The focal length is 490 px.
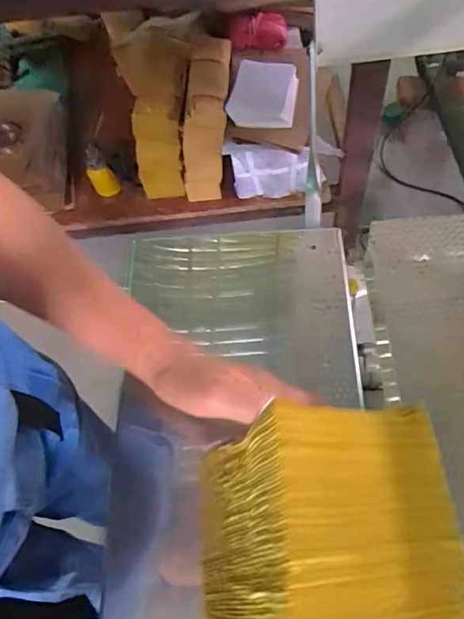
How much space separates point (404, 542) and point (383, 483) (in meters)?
0.03

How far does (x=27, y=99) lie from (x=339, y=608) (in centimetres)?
120.2

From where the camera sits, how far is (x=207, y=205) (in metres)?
1.11

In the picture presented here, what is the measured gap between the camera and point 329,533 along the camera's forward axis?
0.27 metres

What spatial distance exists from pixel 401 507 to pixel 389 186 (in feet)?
4.53

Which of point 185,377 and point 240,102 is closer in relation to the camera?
point 185,377

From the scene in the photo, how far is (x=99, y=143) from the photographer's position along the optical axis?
1080mm

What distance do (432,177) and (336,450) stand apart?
1.48 meters

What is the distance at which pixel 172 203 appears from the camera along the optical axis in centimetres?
112.1

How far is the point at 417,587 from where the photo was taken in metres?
0.28

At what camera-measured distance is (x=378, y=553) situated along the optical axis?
0.28 metres

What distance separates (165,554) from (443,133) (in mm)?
1363

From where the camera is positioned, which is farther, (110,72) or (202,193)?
(110,72)

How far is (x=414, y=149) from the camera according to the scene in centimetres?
153.6

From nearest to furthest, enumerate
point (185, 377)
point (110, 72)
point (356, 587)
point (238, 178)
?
point (356, 587), point (185, 377), point (238, 178), point (110, 72)

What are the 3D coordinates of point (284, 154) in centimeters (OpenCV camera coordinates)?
(11.4, -31.9, 99.8)

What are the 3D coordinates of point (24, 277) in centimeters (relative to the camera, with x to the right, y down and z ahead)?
(-15.2, -2.4, 37.9)

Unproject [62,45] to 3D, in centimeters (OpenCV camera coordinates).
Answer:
(-44.2, -70.3, 133.2)

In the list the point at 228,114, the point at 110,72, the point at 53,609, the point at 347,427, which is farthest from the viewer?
the point at 110,72

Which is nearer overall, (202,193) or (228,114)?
(228,114)

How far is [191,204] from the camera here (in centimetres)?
111.6

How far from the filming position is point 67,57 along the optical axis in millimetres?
1338

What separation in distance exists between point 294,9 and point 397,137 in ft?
2.11
